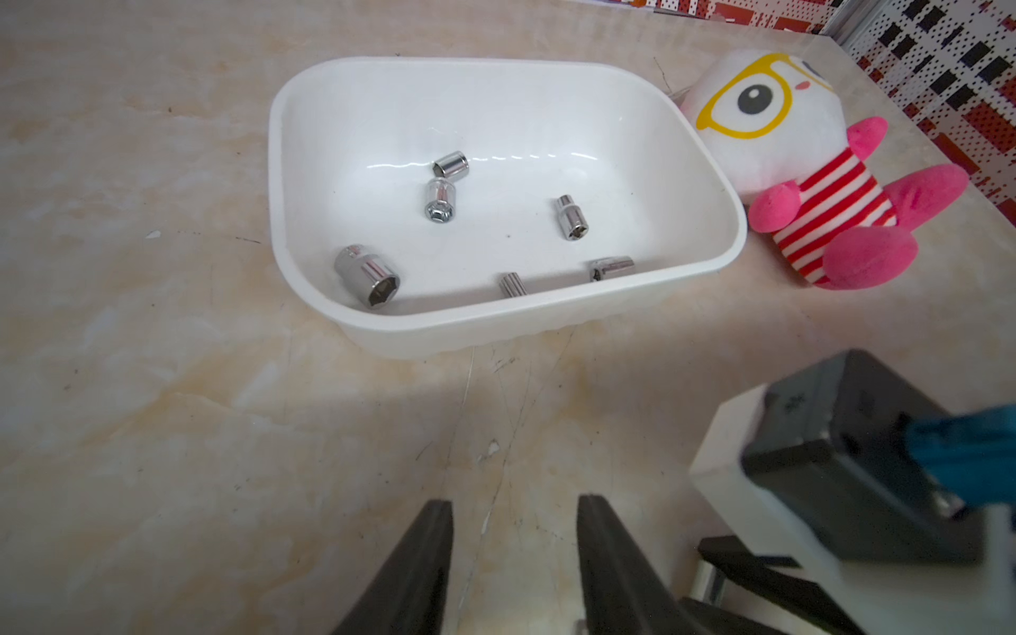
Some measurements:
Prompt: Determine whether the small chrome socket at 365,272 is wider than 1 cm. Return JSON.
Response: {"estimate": true}

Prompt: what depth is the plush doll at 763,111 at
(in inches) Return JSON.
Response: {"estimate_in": 9.9}

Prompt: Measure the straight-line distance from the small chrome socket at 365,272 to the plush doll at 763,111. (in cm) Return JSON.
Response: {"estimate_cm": 28.6}

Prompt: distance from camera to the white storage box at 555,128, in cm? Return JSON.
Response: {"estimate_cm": 27.3}

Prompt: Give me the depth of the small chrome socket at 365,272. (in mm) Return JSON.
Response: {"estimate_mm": 192}

